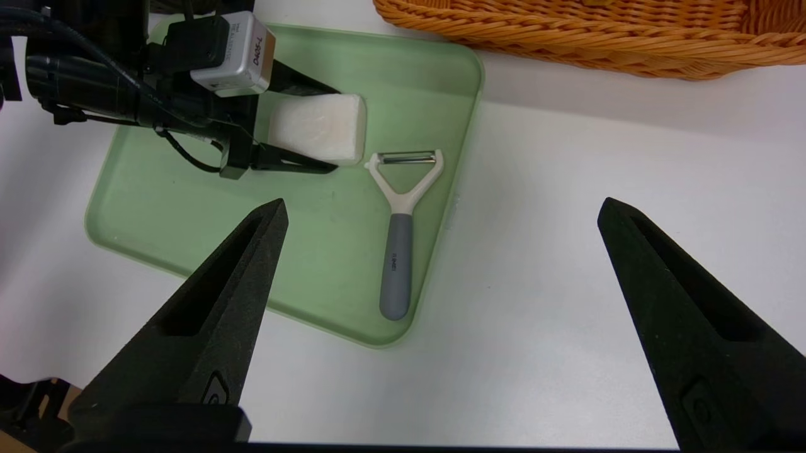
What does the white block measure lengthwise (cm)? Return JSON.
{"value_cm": 8.9}
